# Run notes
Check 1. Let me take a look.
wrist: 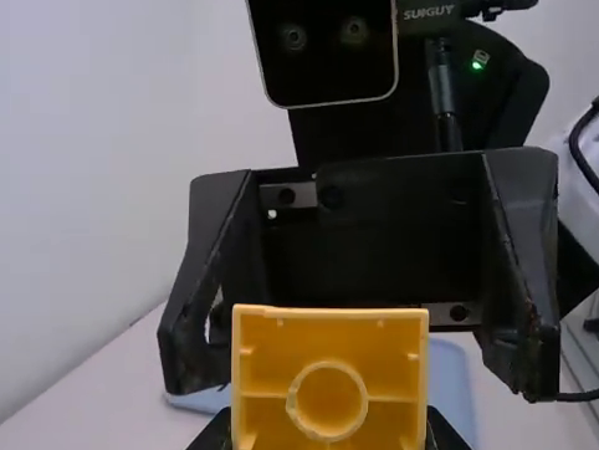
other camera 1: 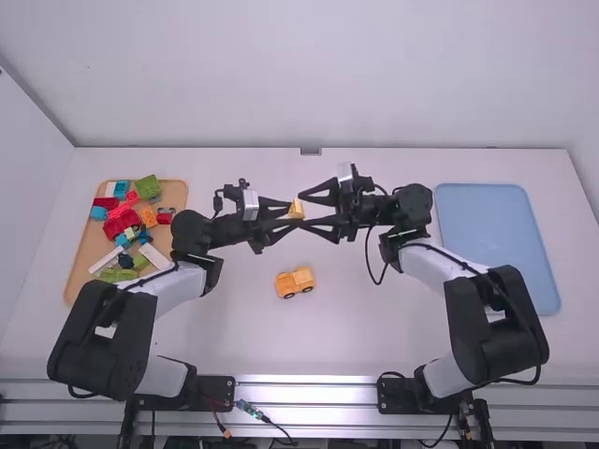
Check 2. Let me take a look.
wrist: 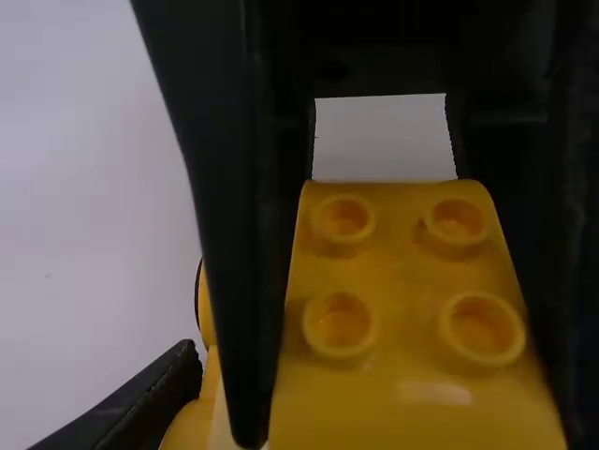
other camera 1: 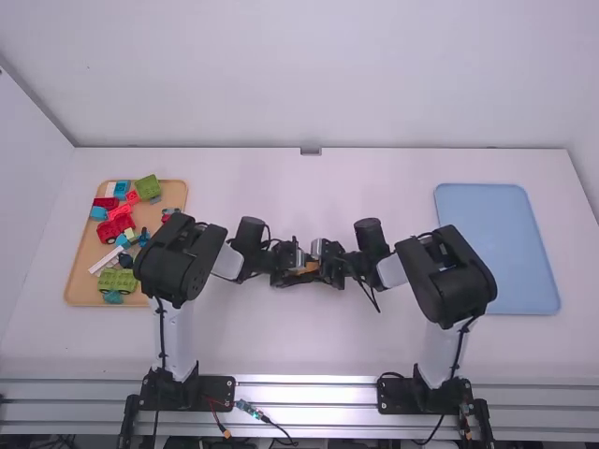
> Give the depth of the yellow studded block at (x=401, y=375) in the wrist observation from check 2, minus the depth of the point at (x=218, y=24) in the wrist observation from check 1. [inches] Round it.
-34 inches
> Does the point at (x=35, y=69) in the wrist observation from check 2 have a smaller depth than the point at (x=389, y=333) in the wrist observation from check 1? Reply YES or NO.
NO
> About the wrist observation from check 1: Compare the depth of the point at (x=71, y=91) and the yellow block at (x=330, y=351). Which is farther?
the point at (x=71, y=91)
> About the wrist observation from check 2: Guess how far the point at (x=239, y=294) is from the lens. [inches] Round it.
2 inches
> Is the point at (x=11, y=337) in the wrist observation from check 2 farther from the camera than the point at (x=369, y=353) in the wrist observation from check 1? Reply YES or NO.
YES
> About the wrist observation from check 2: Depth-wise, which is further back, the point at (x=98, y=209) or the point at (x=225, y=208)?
the point at (x=98, y=209)
